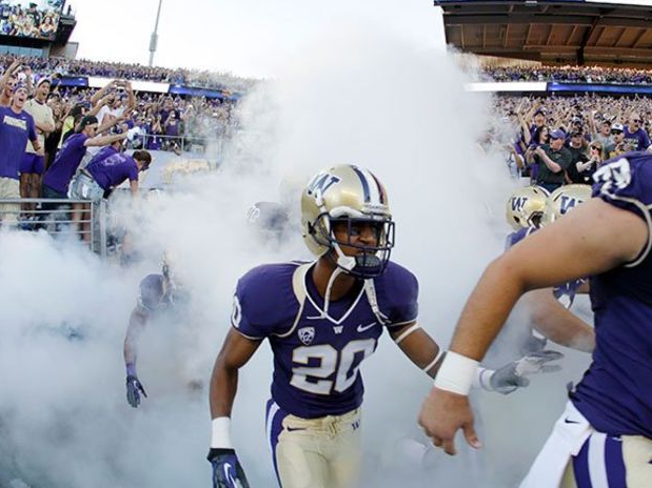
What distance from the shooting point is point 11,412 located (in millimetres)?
3419

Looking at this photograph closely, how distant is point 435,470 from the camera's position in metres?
2.33

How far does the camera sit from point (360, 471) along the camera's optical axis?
2.29m

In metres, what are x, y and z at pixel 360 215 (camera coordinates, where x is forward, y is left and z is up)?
(1.89, -0.10, 0.08)

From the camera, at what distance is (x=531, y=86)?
2.72m

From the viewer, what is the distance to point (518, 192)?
3.09 meters

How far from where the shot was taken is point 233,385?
222 centimetres

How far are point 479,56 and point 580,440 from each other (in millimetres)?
1752

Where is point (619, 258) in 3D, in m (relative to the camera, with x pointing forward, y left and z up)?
(1.28, -0.55, -0.03)

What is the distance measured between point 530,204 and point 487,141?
489 millimetres

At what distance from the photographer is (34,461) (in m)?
3.08

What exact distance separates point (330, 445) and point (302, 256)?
42.9 inches

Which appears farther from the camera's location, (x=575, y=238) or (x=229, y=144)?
(x=229, y=144)

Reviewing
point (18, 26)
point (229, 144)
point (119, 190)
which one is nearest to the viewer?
point (18, 26)

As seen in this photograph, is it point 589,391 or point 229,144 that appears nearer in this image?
point 589,391

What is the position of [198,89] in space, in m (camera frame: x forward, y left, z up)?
(3.88, 0.66, 0.82)

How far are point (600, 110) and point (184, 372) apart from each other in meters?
2.15

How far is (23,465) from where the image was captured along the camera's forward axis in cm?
303

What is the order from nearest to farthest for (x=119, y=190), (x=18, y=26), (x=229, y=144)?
1. (x=18, y=26)
2. (x=229, y=144)
3. (x=119, y=190)

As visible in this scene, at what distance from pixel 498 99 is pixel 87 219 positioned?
3163 mm

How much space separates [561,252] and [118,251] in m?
3.87

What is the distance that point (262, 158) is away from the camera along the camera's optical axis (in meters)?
3.65

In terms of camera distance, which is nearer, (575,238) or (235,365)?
(575,238)
